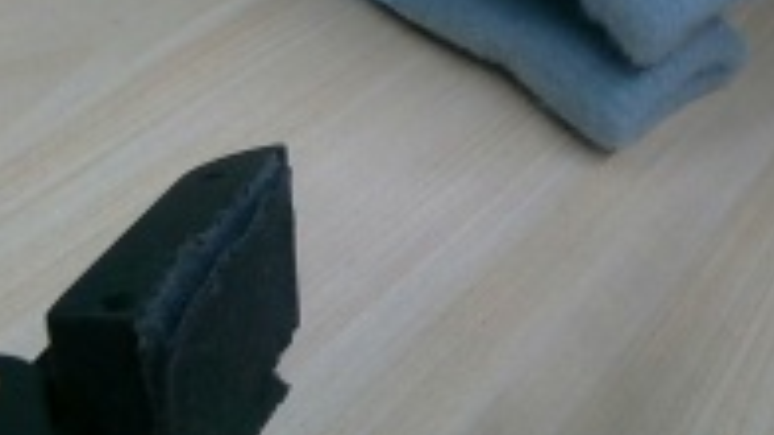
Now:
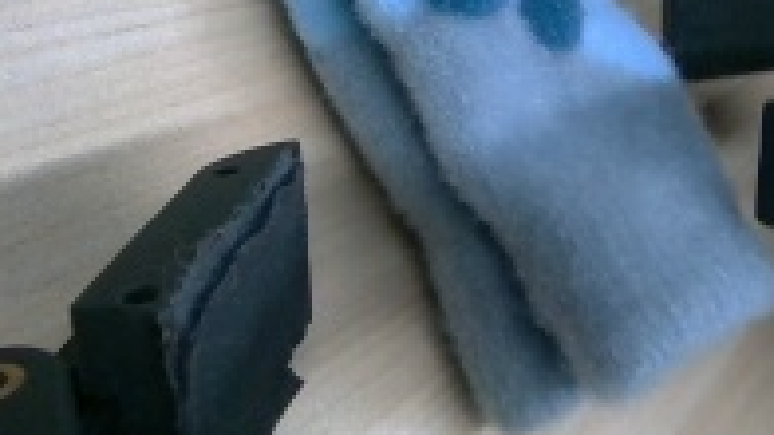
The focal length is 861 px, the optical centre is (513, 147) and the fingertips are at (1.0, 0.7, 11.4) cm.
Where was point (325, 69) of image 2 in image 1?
[409, 8]
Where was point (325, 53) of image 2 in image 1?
out of view
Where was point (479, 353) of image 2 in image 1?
[567, 100]
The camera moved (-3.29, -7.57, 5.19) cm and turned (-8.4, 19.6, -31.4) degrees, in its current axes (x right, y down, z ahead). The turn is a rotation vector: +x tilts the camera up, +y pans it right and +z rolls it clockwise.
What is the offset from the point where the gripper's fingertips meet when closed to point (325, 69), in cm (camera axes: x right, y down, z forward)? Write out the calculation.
Same point in image 1: (409, 8)
Lens distortion: small
Corrected for the turn = (409, 8) rotated by (8.4, -19.6, 31.4) degrees = (231, -264)
Shift in y = -264 - 69 = -333 px
Pixels from centre = -264 - 147 = -411 px
Depth = (focal length × move down - pixels from centre × move ahead) / shift = (861 × (-7.57) - (-411) × 5.19) / (-333) = (-6517.77 - (-2133.09)) / (-333) = -4384.68 / (-333) = 13.2 cm
Right of the camera = (x - centre x) × depth / focal length = (325 - 513) × 13.2 / 861 = -2.9 cm
Down from the camera = (y - centre y) × depth / focal length = (69 - 147) × 13.2 / 861 = -1.2 cm
Offset = (right, down, depth) - fingertips = (-2.9, -1.2, 13.2) - (1.0, 0.7, 11.4) = (-3.9, -1.9, 1.8) cm
Between the fingers? no
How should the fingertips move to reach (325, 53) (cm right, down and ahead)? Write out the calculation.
Same point in image 1: out of view, so can't triangulate
Depth ≈ 12.5 cm
Right of the camera = (x - centre x) × depth / focal length = (325 - 513) × 12.5 / 861 = -2.7 cm
Down from the camera = (y - centre y) × depth / focal length = (53 - 147) × 12.5 / 861 = -1.4 cm
Offset = (right, down, depth) - fingertips = (-2.7, -1.4, 12.5) - (1.0, 0.7, 11.4) = (-3.7, -2.1, 1.1) cm
Between the fingers? no
